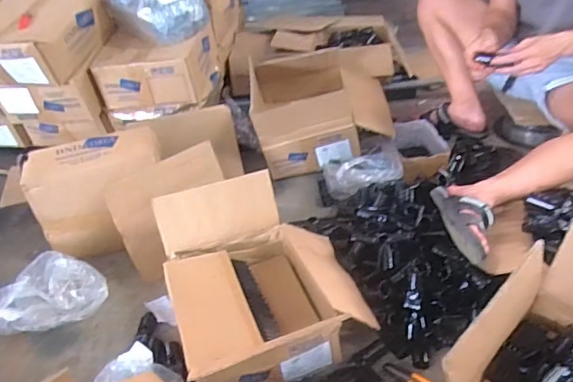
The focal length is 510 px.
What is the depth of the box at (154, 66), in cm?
149.0
